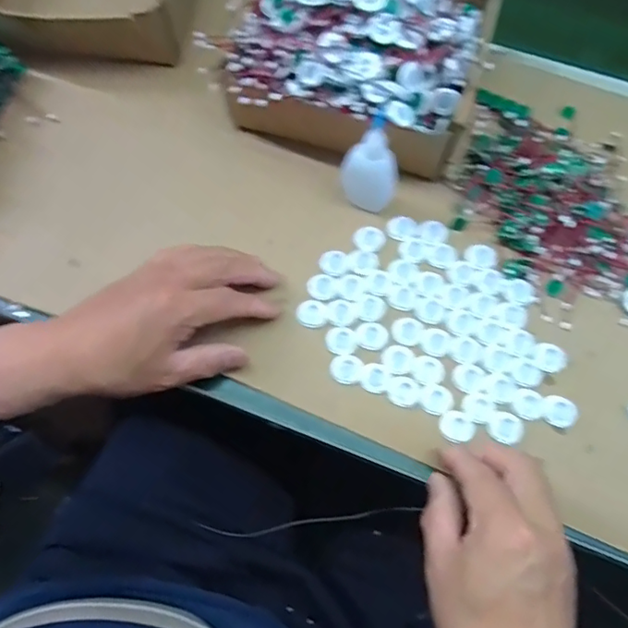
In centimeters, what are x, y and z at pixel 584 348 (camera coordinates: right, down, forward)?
(21.7, 2.8, 42.7)

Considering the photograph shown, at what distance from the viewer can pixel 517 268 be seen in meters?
0.44

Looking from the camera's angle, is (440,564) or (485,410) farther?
(485,410)

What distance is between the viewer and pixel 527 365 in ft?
1.36

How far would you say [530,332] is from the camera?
425mm

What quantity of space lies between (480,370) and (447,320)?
4.8 centimetres

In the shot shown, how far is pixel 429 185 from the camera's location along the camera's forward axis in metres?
0.50

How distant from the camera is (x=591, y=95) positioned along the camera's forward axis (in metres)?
0.53

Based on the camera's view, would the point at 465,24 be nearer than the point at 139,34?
Yes

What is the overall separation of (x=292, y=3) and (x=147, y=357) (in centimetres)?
32.1

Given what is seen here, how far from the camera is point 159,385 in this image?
1.247 ft

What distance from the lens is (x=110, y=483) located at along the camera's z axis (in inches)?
19.43

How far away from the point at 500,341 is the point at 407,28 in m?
0.27

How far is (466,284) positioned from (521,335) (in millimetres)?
59

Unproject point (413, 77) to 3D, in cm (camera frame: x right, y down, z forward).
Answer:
(8.0, -19.1, 42.8)

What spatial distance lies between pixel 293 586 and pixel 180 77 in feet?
1.67

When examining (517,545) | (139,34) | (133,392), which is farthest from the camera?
(139,34)

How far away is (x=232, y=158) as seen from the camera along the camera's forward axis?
652mm

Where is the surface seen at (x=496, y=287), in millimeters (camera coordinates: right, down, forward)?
(151, -22, 440)

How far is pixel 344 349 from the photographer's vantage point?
1.380ft

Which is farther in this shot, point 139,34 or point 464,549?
point 139,34

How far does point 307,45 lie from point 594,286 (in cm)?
31.1

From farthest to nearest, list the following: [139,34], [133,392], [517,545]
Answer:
[139,34] > [133,392] > [517,545]
